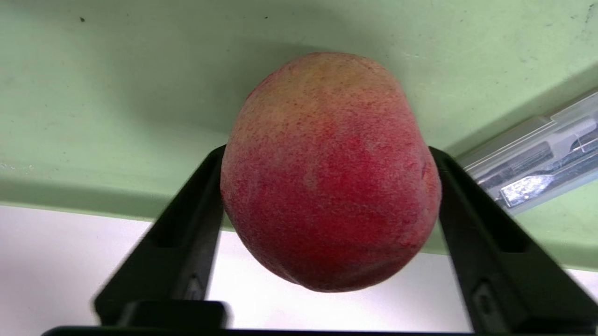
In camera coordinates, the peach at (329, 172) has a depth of 7 centimeters.
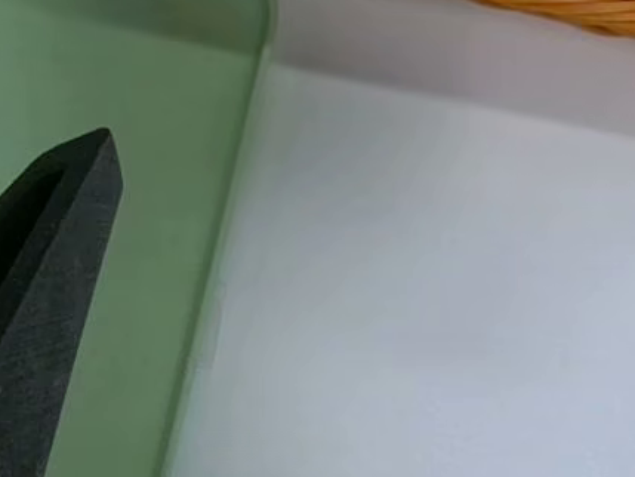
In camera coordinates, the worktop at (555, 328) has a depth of 35 centimeters.
